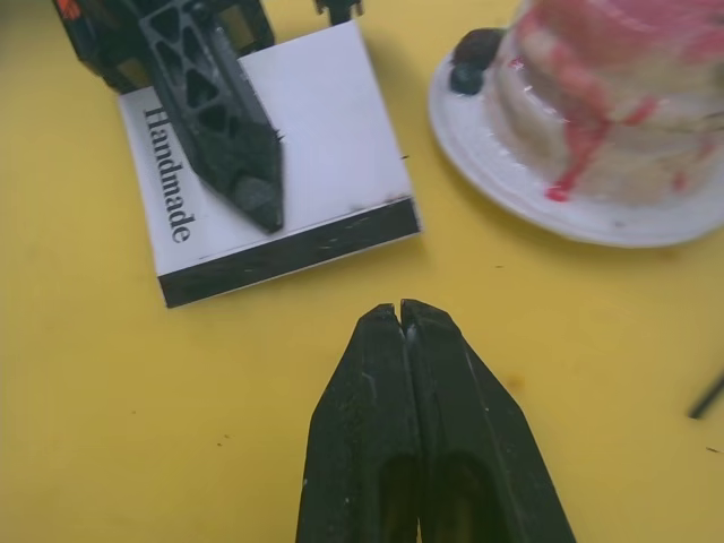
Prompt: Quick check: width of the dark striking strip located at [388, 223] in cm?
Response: 1.0

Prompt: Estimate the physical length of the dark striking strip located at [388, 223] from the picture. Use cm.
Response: 7.9

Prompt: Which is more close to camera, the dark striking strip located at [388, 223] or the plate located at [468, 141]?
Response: dark striking strip

